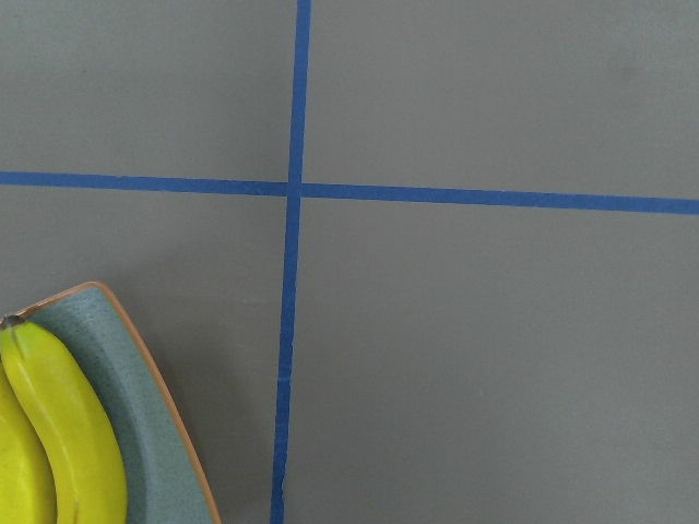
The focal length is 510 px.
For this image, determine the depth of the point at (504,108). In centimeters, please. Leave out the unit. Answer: 35.2
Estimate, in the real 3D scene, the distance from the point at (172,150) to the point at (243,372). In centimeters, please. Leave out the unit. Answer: 17.3
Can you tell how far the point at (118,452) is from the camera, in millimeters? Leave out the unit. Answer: 329
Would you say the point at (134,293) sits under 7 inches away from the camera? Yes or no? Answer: no
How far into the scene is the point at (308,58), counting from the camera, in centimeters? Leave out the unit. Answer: 36.4
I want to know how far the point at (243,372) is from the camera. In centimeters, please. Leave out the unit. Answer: 37.4
